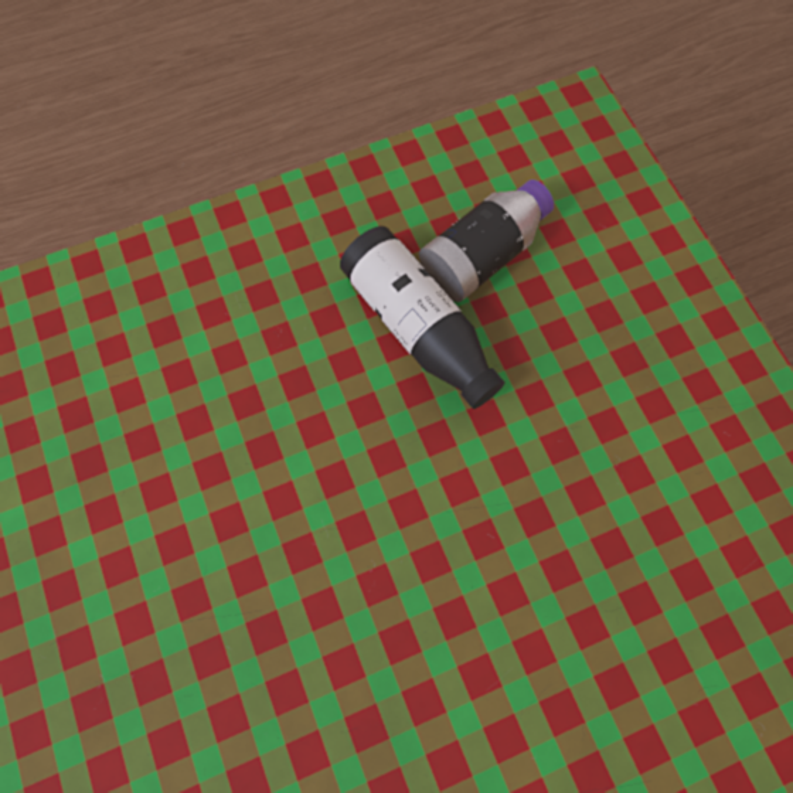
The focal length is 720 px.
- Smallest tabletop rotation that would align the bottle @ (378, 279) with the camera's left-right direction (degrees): 53
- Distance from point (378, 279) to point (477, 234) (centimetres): 8.0
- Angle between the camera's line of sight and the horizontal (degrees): 70
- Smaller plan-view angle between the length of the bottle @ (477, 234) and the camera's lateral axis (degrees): 42
